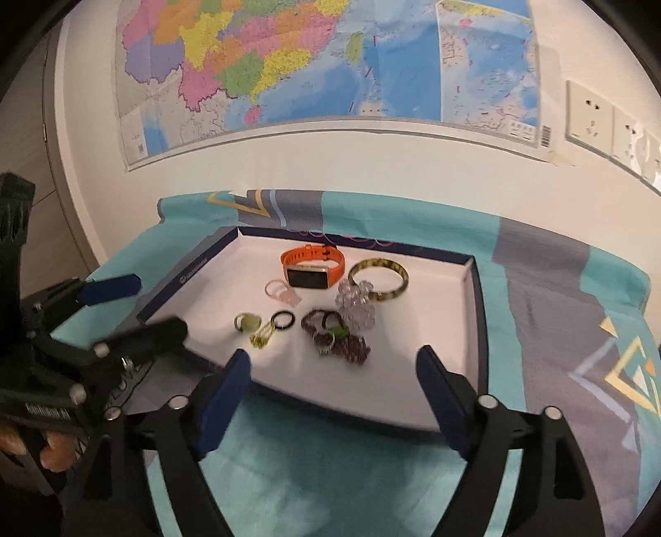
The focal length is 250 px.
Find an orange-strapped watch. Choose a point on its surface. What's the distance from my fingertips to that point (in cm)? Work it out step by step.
Where the fingertips would meet: pixel (334, 355), depth ≈ 12.9 cm
Orange-strapped watch: pixel (308, 276), depth ≈ 24.6 cm
Ahead = object depth - fingertip depth = 24.6 - 12.9 = 11.7 cm
Right of the fingertips ≈ -2.4 cm
Down from the fingertips ≈ -4.5 cm
Total distance = √(ahead² + right² + down²) = √(11.7² + (-2.4)² + (-4.5)²) = 12.8 cm
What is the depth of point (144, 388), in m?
0.168
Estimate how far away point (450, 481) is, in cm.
10.8
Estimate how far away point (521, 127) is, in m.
0.200
